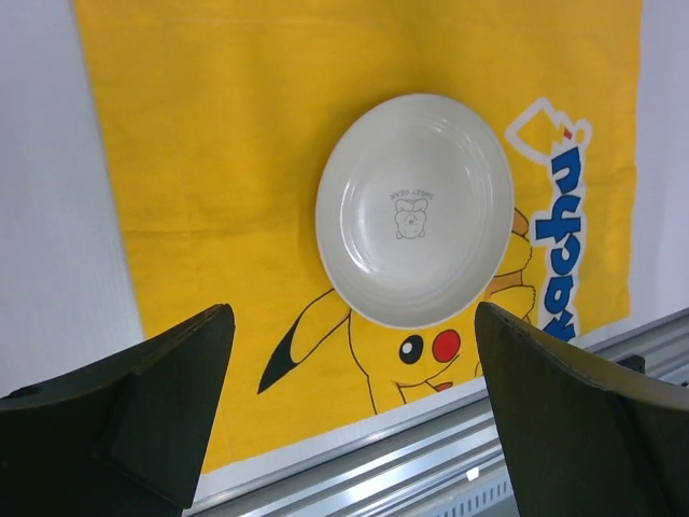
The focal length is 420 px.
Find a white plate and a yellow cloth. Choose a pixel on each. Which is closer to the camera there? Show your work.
White plate: pixel (415, 205), depth ~ 37.8 cm
Yellow cloth: pixel (228, 101), depth ~ 30.1 cm
Compare the depths: 30.1 < 37.8
Answer: yellow cloth
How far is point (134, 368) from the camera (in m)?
0.088
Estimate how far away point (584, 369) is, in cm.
8.5
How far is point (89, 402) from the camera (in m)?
0.070
